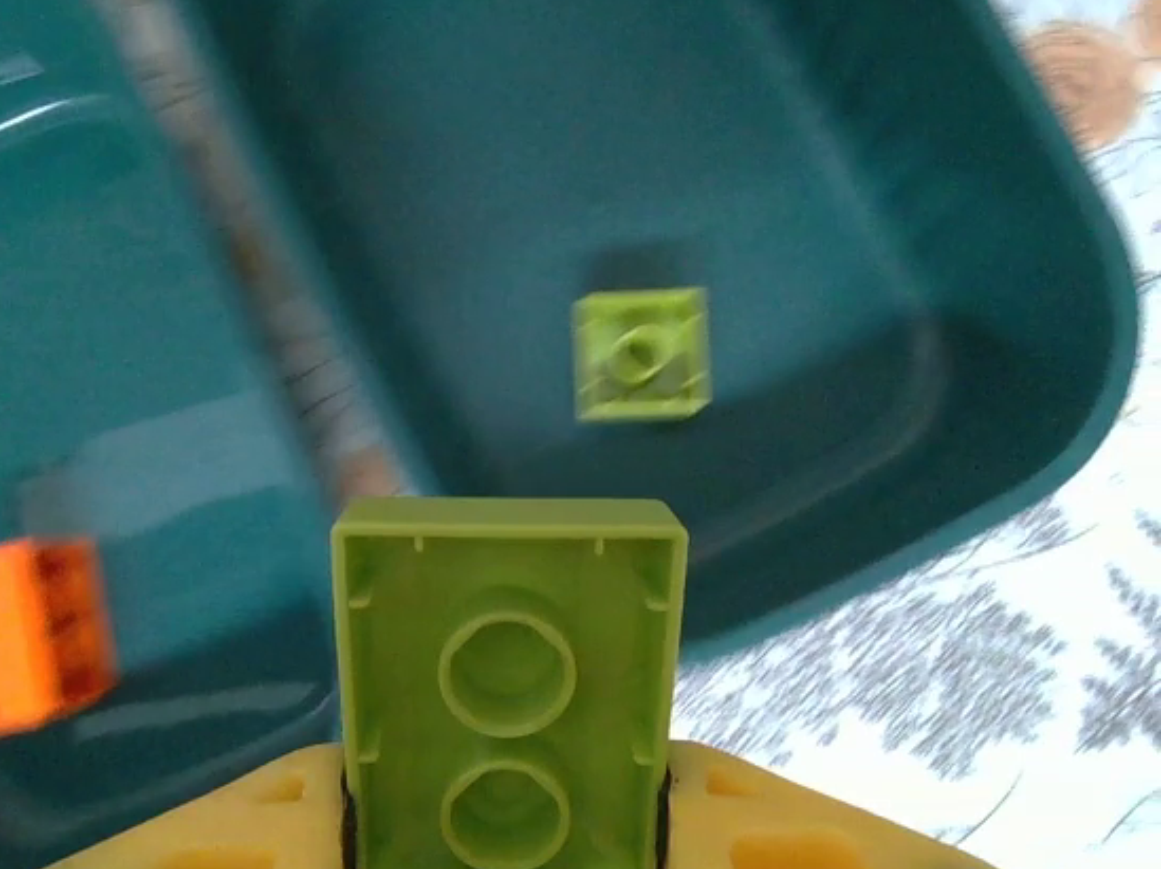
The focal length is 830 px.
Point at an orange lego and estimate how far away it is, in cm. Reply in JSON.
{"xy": [26, 599], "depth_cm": 22.3}
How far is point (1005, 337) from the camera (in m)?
0.212
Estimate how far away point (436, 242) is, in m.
0.251
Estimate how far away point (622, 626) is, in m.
0.084
